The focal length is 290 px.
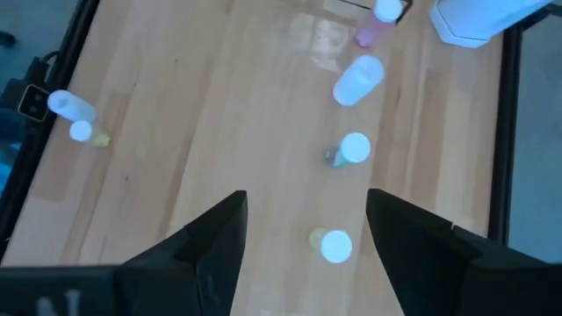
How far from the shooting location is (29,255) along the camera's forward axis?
0.39 m

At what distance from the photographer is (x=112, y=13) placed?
459 mm

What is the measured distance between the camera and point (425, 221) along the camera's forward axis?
0.08 metres

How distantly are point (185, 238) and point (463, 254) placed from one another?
0.06m

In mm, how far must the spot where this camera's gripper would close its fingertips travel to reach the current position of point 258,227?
192

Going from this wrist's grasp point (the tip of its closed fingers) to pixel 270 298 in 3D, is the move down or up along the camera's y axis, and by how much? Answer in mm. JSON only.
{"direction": "down", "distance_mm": 121}

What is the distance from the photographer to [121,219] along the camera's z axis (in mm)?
410

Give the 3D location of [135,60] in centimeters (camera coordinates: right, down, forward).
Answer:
(-23.0, -15.4, 45.1)

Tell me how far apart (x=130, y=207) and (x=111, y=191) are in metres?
0.04

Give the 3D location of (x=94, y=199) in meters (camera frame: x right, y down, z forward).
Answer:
(-0.270, 0.062, 0.410)

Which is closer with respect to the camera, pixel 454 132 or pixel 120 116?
pixel 120 116

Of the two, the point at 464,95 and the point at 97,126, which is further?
the point at 464,95

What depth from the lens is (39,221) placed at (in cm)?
39.8

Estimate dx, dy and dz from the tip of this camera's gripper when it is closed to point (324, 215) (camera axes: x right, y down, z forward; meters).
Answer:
(0.036, 0.043, 0.193)

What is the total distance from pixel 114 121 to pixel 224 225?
17.03 inches

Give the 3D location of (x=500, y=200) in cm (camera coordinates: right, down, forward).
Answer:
(37.0, 7.3, 47.6)

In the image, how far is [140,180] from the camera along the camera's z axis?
16.63 inches

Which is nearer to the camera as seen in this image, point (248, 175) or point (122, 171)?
point (248, 175)

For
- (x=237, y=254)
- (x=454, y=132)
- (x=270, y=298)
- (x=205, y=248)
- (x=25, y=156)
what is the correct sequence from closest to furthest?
1. (x=205, y=248)
2. (x=237, y=254)
3. (x=270, y=298)
4. (x=25, y=156)
5. (x=454, y=132)

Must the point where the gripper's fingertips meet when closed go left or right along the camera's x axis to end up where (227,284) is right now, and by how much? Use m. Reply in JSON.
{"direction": "left", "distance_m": 0.026}

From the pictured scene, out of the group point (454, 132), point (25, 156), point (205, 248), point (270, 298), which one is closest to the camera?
point (205, 248)

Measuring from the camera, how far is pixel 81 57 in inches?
17.42

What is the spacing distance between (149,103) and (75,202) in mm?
178

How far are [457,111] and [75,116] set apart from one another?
60.9 centimetres

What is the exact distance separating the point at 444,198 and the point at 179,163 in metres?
0.44

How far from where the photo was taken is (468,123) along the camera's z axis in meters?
0.51

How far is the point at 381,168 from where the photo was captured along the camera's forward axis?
0.47 meters
